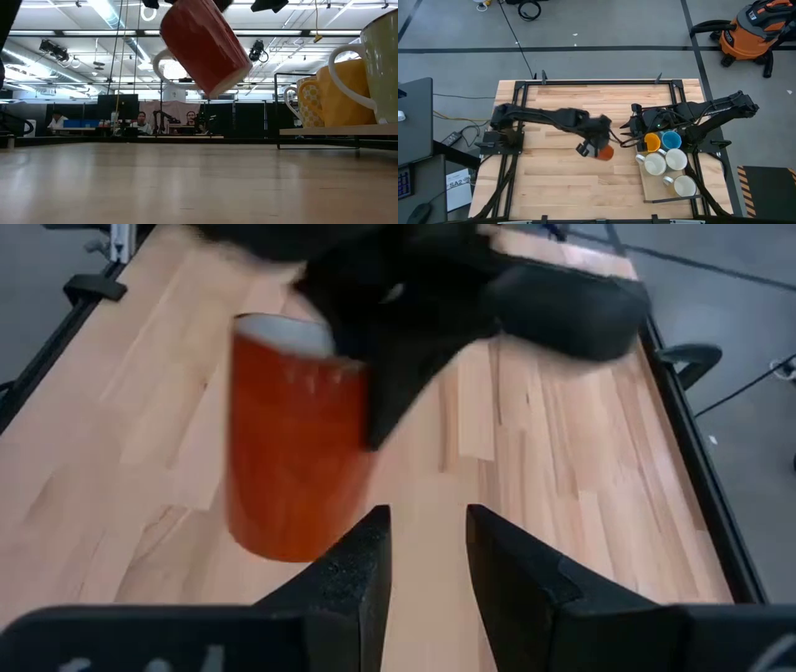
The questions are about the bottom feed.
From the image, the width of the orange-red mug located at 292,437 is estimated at 7.3 cm.
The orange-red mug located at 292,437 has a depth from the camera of 19.2 cm.
